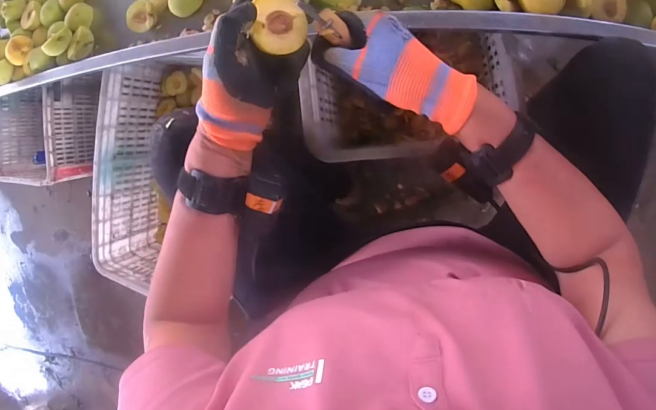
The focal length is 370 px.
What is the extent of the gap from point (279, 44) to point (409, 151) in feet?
1.105

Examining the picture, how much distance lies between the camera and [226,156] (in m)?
0.325

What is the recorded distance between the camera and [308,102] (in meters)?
0.591

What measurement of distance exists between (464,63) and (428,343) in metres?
0.650

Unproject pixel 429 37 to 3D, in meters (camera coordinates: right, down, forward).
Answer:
(0.220, -0.343, 0.701)

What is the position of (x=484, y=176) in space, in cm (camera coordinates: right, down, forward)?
(13.6, -2.3, 30.2)

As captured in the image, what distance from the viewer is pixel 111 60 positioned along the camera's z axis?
17.75 inches

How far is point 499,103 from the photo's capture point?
10.97 inches

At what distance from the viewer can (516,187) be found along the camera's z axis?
11.34 inches

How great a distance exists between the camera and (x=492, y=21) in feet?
1.130

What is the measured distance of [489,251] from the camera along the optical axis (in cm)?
37.5

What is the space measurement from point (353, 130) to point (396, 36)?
1.667 feet

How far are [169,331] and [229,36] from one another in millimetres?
284

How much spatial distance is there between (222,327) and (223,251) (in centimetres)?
9.5

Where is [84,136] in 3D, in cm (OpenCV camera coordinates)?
(-68.8, -18.4, 88.1)

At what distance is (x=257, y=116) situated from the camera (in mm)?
321

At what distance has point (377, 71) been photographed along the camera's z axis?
277 millimetres
